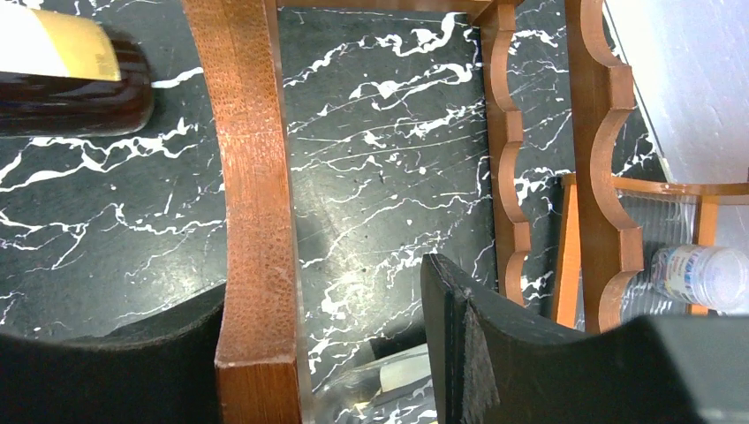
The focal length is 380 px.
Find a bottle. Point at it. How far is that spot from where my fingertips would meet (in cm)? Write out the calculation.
Where the fingertips would meet: pixel (354, 261), depth: about 14.9 cm
Bottle: pixel (700, 273), depth: about 34.9 cm
Ahead = object depth - fingertip depth = 34.9 - 14.9 = 20.0 cm
Right of the fingertips: about 30.8 cm
Down from the fingertips: about 3.5 cm
Distance = sqrt(ahead^2 + right^2 + down^2) = sqrt(20.0^2 + 30.8^2 + 3.5^2) = 36.9 cm
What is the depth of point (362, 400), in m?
0.332
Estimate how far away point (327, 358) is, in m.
0.337
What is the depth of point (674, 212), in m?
0.420
